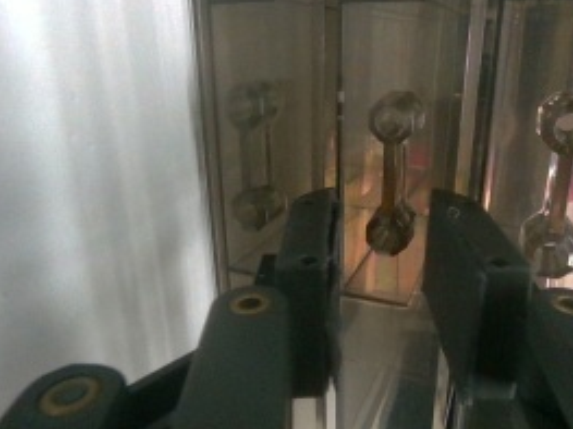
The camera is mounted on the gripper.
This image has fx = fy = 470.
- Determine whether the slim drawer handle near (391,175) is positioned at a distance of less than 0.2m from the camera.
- Yep.
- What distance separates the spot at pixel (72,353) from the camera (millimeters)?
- Depth: 99mm.
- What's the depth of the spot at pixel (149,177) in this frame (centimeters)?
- That's 11.0cm.
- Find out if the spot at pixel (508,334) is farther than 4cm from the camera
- Yep.
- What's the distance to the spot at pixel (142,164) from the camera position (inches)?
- I'd estimate 4.2in.
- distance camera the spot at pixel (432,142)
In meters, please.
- The depth is 0.087m.
